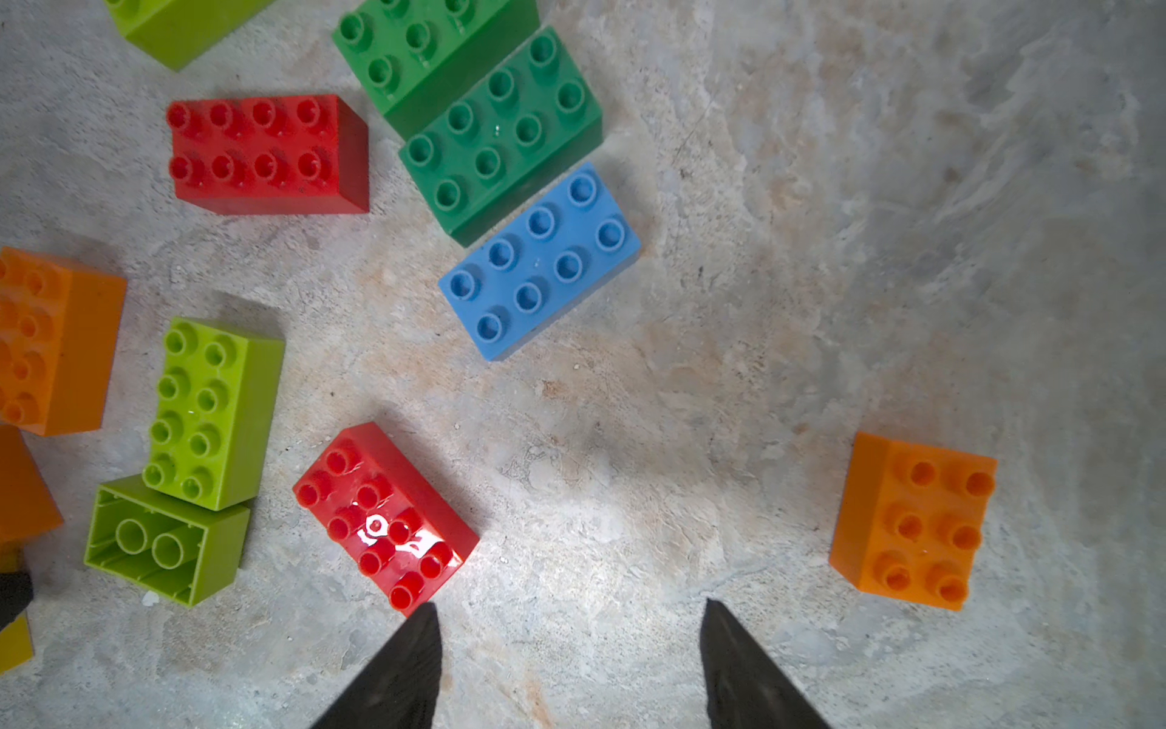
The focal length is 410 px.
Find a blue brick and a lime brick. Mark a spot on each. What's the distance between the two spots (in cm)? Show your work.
Blue brick: pixel (568, 244), depth ≈ 13.9 cm
Lime brick: pixel (220, 375), depth ≈ 15.5 cm
Difference across the image ≈ 13.8 cm
Depth difference = 15.5 - 13.9 = 1.6 cm
Distance = √(difference across the image² + depth difference²) = √(13.8² + 1.6²) = 13.9 cm
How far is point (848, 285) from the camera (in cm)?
14.8
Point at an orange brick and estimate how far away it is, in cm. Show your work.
Position in the image: (917, 494)
Edge pixels: (895, 597), (928, 446)
Apparent size = √((928 - 895)² + (597 - 446)²) = 155 px
True size ≈ 4.7 cm
Depth = focal length · true size / apparent size = 410 · 4.7 / 155 = 12.4 cm
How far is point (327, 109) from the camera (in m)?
0.14
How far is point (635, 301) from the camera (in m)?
0.16
